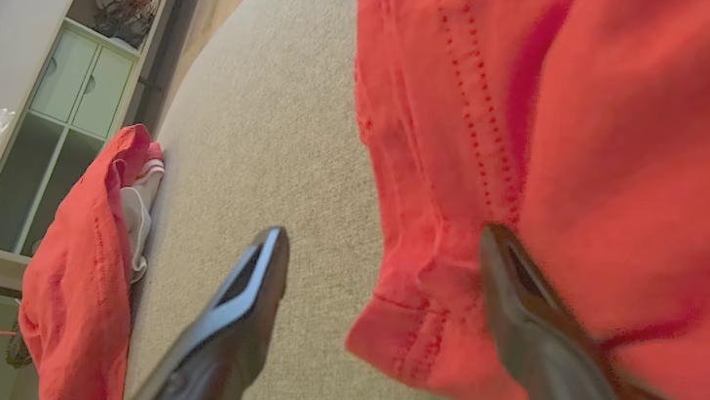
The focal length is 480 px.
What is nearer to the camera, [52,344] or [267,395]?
[267,395]

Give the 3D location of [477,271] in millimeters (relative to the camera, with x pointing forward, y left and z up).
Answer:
(99, -26, -15)

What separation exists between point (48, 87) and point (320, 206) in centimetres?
221.5

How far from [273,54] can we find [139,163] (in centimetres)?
17.0

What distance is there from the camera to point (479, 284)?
0.327 ft

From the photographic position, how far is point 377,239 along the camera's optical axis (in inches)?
5.78

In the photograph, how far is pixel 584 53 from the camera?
7.4 centimetres

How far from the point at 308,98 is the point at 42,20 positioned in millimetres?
2734

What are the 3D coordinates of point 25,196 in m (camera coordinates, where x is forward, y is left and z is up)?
(1.928, 1.294, 0.013)

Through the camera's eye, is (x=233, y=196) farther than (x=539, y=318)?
Yes

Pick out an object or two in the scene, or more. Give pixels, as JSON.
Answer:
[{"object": "folded garment", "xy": [678, 52]}]

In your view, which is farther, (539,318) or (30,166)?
(30,166)

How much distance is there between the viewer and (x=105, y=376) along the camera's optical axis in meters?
0.301

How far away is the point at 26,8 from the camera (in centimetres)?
232.1

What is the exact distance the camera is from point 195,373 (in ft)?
0.241

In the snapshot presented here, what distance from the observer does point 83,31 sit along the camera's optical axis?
6.902ft

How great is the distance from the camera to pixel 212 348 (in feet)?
0.255

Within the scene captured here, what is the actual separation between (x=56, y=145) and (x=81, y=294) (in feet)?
6.575
